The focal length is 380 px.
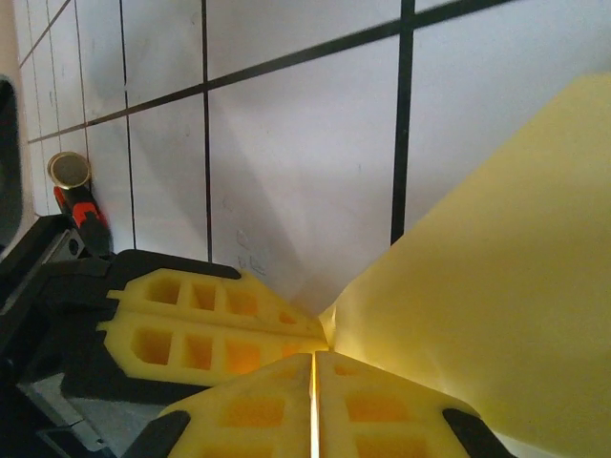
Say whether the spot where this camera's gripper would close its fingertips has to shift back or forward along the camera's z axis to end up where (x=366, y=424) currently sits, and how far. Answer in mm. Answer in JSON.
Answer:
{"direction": "back", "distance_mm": 34}

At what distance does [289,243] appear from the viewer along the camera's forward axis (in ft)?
0.436

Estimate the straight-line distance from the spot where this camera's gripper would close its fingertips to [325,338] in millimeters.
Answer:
25

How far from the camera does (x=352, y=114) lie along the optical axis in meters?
0.107

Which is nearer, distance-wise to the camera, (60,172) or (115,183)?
(115,183)

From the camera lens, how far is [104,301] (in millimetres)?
104

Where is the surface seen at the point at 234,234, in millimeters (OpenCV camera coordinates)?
(-30, 0, 159)

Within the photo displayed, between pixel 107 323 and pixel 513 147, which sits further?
pixel 107 323

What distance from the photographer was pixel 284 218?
0.438 feet

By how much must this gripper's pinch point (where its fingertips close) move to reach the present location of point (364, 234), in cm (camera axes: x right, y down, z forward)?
(1.5, -3.4, 1.5)

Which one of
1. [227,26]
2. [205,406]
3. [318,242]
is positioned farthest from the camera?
[227,26]

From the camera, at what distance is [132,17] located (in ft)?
0.705

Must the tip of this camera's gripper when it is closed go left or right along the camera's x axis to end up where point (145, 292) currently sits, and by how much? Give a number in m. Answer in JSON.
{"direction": "left", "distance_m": 0.049}

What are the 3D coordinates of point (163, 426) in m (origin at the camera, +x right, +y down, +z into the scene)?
(-0.023, 0.031, 0.060)

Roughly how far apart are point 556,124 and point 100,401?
111 mm

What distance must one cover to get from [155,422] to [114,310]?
0.051 meters

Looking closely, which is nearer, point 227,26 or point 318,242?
point 318,242

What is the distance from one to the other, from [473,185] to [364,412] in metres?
0.051

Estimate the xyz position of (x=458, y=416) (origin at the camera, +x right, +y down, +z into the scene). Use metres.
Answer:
(0.025, 0.030, 0.061)

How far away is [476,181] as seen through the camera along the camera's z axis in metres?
0.079

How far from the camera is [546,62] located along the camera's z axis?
7.2cm

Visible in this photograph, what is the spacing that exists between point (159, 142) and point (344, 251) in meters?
0.139

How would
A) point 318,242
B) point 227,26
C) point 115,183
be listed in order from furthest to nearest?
point 115,183 → point 227,26 → point 318,242

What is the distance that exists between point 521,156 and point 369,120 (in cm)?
4.1

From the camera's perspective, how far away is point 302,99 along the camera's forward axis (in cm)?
12.1

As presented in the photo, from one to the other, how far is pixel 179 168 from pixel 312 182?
0.313 ft

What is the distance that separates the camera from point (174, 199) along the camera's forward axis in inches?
7.81
